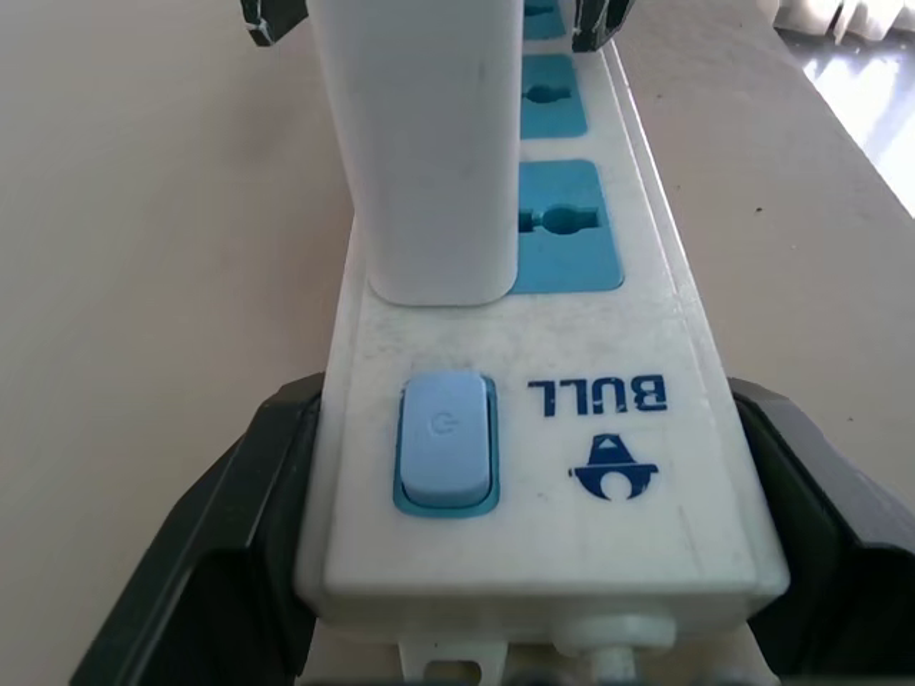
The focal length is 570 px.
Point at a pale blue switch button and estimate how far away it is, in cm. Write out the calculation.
Position in the image: (446, 460)
Opposite edges: (445, 372), (445, 506)
Apparent size = 506 - 372 = 134 px
Physical size ≈ 1.8 cm
Depth = focal length * physical size / apparent size = 570 * 1.8 / 134 = 7.7 cm
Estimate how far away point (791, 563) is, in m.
0.066
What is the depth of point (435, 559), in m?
0.067
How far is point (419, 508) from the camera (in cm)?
7.0
